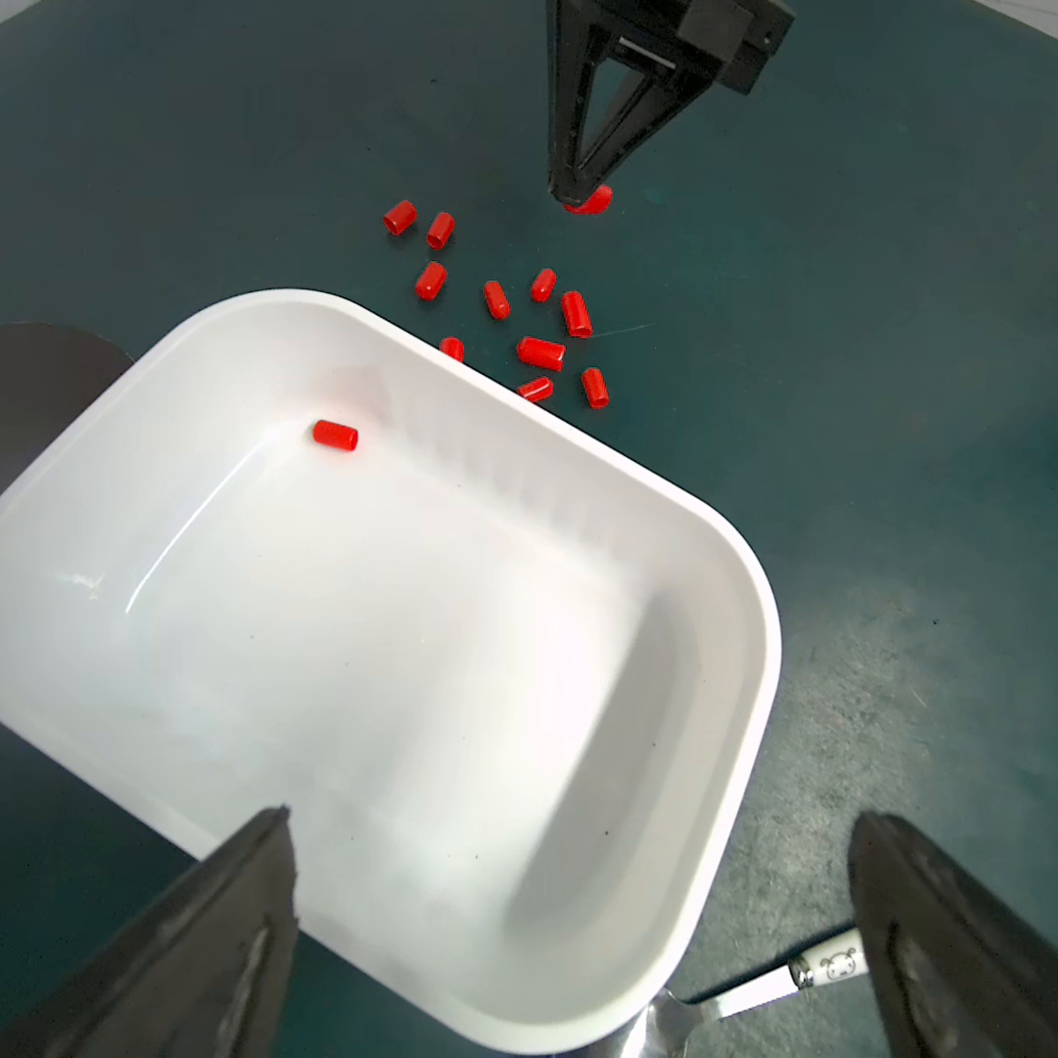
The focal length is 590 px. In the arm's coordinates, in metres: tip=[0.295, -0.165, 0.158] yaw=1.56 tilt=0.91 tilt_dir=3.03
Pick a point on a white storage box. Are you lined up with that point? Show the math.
White storage box: at (441, 637)
Spot straight below the gripper: (533, 827)
Error right in the image ≈ -0.041 m
Error up in the image ≈ 0.067 m
Image right, in the arm's axes = (cos(yaw), sin(yaw)) = (cos(1.56), sin(1.56)) = (0.011, 1.000)
Image up, in the arm's axes = (-sin(yaw), cos(yaw)) = (-1.000, 0.011)
Move = error right · image right + error up · image up = -0.041 · (0.011, 1.000) + 0.067 · (-1.000, 0.011) = (-0.067, -0.040) m
Target = tip + move = (0.295, -0.165) + (-0.067, -0.040) = (0.228, -0.205) m
Distance to move = √((-0.067)² + (-0.040)²) = 0.078 m
Lined up (within 0.02 m)? 0.078 ≥ 0.02, so no
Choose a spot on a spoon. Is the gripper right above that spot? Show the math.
Spoon: at (834, 957)
Spot straight below the gripper: (533, 827)
Error right in the image ≈ 0.110 m
Error up in the image ≈ -0.041 m
Image right, in the arm's axes = (cos(yaw), sin(yaw)) = (cos(1.56), sin(1.56)) = (0.011, 1.000)
Image up, in the arm's axes = (-sin(yaw), cos(yaw)) = (-1.000, 0.011)
Move = error right · image right + error up · image up = 0.110 · (0.011, 1.000) + (-0.041) · (-1.000, 0.011) = (0.042, 0.110) m
Target = tip + move = (0.295, -0.165) + (0.042, 0.110) = (0.337, -0.055) m
Distance to move = √(0.042² + 0.110²) = 0.118 m
Lined up (within 0.02 m)? 0.118 ≥ 0.02, so no
